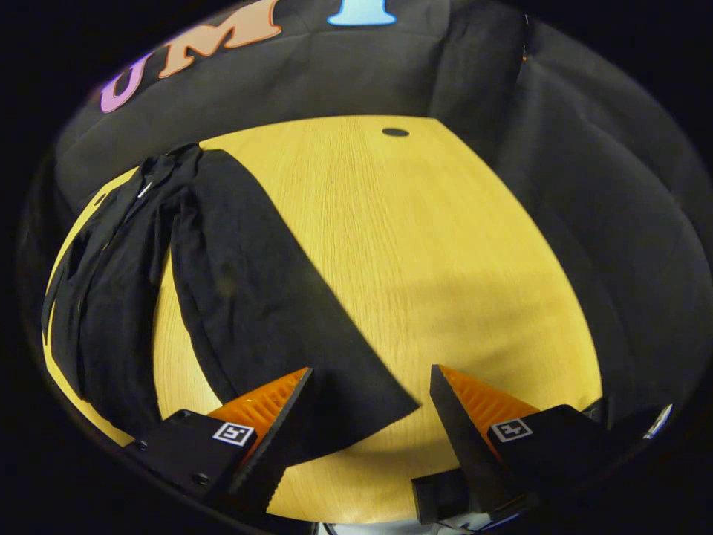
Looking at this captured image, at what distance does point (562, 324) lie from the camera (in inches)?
6.83

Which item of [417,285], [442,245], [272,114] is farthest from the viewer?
[272,114]

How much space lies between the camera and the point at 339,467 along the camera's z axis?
0.11 metres

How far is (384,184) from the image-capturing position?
294 millimetres

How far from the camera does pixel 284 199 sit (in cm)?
27.7

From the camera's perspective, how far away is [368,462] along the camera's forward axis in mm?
114

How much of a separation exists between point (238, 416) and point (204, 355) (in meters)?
0.11

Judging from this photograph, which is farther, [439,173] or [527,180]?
[527,180]

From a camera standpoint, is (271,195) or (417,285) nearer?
(417,285)

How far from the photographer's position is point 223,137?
48.7 cm

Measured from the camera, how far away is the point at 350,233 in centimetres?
23.9

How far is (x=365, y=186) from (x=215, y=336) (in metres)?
0.25

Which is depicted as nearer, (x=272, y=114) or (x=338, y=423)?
(x=338, y=423)

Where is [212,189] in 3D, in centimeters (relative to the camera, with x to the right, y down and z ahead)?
(-20.6, -13.1, 29.0)

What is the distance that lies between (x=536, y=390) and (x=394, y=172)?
33.3 cm

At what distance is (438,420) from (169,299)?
0.27 metres

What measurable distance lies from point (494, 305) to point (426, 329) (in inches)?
2.78

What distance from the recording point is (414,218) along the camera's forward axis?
25.4cm

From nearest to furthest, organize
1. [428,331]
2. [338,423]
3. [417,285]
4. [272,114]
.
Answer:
1. [338,423]
2. [428,331]
3. [417,285]
4. [272,114]

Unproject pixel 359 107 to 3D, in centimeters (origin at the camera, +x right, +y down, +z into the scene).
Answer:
(0.2, -51.6, 55.2)

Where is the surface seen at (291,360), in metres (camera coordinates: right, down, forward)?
(-0.048, 0.075, 0.163)

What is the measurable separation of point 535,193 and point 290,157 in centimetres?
69.5

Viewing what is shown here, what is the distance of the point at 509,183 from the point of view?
68.1cm
